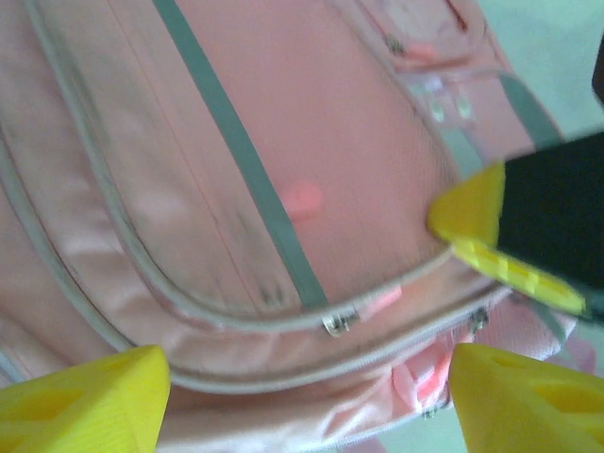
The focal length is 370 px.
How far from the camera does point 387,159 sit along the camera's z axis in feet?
0.599

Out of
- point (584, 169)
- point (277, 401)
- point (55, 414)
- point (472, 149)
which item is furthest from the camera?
point (472, 149)

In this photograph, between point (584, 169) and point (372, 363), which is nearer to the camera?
point (584, 169)

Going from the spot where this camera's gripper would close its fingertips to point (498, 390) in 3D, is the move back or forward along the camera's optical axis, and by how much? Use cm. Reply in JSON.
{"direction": "back", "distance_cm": 2.2}

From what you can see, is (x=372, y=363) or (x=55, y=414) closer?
(x=55, y=414)

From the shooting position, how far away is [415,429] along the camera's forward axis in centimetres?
25.7

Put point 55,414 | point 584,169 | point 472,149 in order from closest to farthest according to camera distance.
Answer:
point 55,414
point 584,169
point 472,149

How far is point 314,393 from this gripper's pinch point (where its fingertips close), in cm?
8.5

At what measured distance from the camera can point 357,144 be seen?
7.17 inches

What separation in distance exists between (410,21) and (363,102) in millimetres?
104

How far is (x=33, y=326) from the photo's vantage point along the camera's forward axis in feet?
0.464

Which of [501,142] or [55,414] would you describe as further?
[501,142]

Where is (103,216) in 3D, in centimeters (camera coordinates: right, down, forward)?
(-7.8, -0.3, 14.4)

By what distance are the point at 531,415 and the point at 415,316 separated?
4.71 inches

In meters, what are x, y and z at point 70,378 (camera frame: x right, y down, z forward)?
(-0.047, 0.031, 0.074)

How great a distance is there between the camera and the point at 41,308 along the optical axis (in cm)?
14.3

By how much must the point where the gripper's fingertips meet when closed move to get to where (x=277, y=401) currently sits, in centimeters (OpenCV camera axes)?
(-1.3, 4.3, 6.8)

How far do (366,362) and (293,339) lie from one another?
3.7cm

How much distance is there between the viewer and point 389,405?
19.0cm

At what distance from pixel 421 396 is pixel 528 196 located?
0.397 feet

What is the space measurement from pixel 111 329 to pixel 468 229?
139 mm

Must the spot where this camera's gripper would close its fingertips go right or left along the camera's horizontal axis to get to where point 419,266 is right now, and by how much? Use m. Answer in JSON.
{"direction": "right", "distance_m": 0.050}

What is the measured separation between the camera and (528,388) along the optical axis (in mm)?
68

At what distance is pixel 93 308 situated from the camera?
0.441 feet

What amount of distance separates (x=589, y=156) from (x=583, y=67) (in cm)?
44.3

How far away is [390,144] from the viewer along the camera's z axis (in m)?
0.186

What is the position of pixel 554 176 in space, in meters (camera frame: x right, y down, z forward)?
(0.086, -0.017, 0.126)
